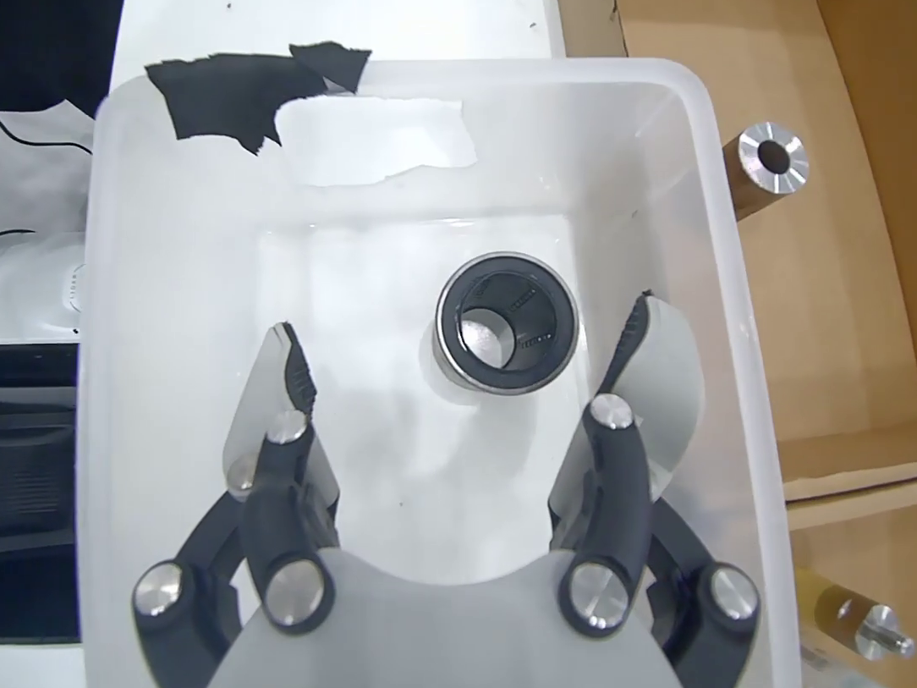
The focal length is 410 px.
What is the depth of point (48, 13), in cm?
29.6
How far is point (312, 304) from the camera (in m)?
0.206
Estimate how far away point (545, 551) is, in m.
0.195
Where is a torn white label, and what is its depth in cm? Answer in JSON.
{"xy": [377, 137], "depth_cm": 15.0}
